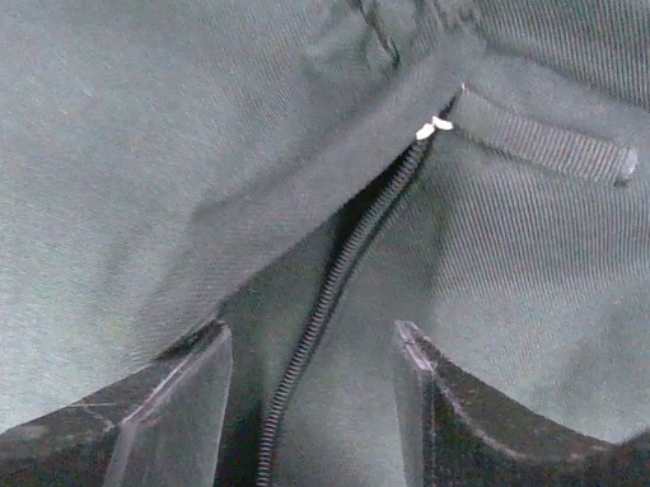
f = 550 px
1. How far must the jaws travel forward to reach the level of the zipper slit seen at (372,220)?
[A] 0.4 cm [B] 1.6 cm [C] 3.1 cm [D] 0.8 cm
C
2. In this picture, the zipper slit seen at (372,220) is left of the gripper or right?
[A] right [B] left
A
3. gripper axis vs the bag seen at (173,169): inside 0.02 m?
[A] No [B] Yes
A
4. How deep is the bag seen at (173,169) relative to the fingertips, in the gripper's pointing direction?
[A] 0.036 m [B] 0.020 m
A
